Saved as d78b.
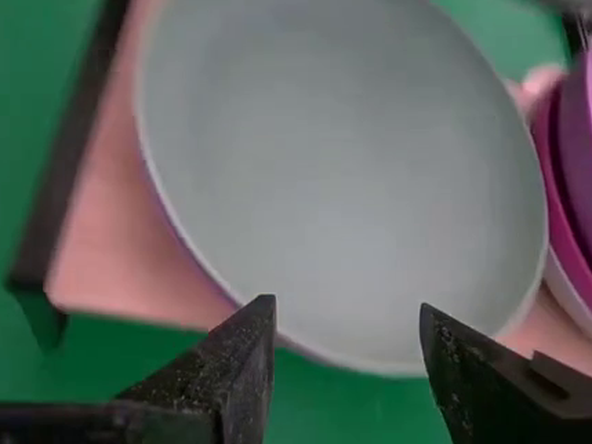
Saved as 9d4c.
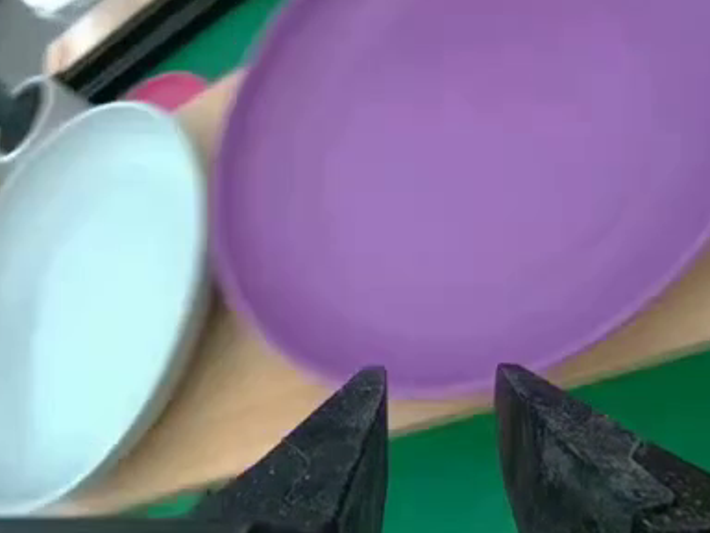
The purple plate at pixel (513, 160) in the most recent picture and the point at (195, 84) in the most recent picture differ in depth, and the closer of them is the purple plate at pixel (513, 160) in the most recent picture.
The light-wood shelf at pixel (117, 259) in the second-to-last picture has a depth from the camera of 168mm.
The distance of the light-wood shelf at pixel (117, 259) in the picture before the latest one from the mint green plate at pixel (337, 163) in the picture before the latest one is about 113mm.
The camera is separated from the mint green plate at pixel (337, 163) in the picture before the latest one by 224mm.
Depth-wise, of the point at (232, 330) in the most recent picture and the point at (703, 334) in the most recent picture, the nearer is the point at (703, 334) in the most recent picture.
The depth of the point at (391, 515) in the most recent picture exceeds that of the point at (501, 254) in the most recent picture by 147mm.
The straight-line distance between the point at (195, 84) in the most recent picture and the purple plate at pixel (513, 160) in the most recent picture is 477mm.
